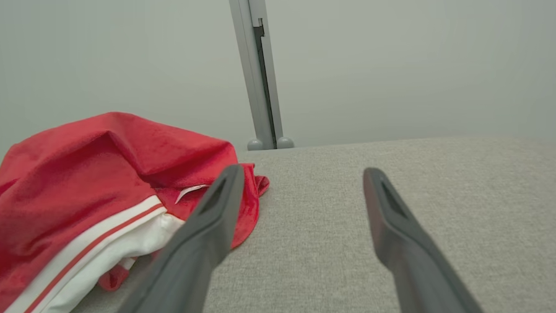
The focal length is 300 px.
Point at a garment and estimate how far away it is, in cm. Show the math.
Location: (80, 211)
Edge pixels: (1, 163), (115, 289)
Size in the image = √((115 − 1)² + (289 − 163)²) = 170 px
Actual size ≈ 11.8 cm
Depth = focal length × actual size ÷ size in the image = 300 × 11.8 ÷ 170 = 20.8 cm
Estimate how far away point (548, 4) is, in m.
0.536
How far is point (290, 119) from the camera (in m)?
0.680
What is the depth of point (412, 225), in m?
0.081
